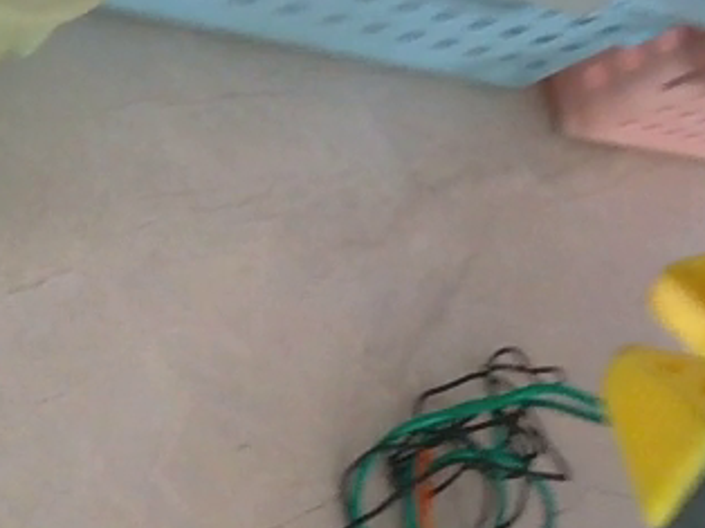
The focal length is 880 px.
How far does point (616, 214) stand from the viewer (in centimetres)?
36.2

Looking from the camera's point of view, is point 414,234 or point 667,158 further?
point 667,158

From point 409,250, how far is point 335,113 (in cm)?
4.9

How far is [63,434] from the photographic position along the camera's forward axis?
205 mm

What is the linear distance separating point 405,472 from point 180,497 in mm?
72

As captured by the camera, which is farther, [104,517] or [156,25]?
[156,25]

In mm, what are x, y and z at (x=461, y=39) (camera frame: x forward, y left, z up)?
(283, -34, 69)

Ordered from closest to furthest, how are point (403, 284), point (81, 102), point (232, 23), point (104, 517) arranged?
point (104, 517) → point (81, 102) → point (232, 23) → point (403, 284)

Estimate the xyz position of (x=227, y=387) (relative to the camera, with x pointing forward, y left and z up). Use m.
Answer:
(0.235, 0.033, -0.033)

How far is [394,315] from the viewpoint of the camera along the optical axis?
0.28 meters

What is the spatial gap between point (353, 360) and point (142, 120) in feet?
0.29

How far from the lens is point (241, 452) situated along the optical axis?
232 mm

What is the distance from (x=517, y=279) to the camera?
1.035 feet

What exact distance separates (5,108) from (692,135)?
0.865ft

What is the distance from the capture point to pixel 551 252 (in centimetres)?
33.1

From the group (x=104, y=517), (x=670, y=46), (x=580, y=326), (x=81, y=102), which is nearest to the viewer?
(x=104, y=517)

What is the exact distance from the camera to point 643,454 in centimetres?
19.5

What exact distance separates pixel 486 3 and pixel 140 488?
16.2cm

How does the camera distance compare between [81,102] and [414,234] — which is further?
[414,234]

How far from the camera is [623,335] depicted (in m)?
0.34

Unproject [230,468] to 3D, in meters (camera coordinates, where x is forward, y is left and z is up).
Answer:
(0.229, 0.032, -0.054)

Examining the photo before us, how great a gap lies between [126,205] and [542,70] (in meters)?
0.16

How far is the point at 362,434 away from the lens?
0.26m
